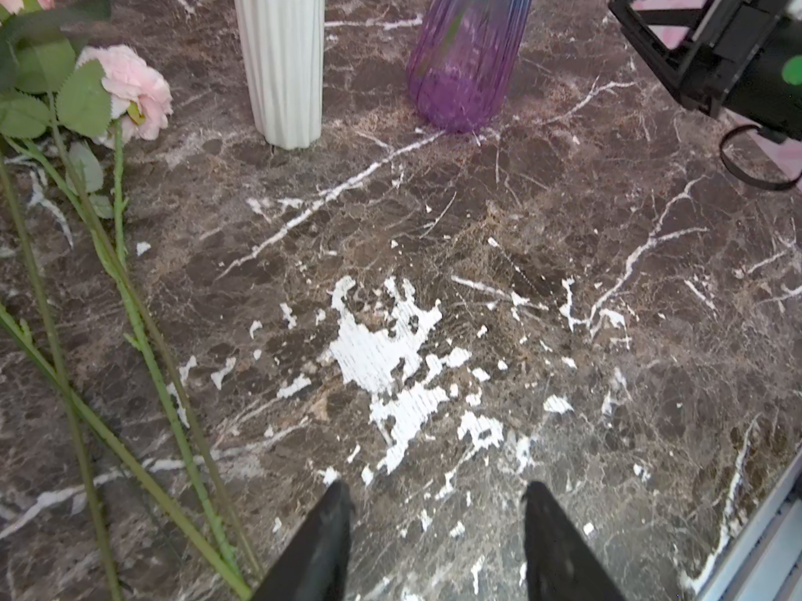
Aligning the TCP with the pale pink bloom requires a shift to the left.
To be in line with the white vase, the fingertips should slide 0.11 metres left.
The remaining forward travel before the fingers are even with the white vase is 0.25 metres.
The gripper, to aim squarely at the pale pink bloom, must move in the image up.
In the wrist camera image, the vertical offset of the white vase from the gripper's pointing line is 0.10 metres up.
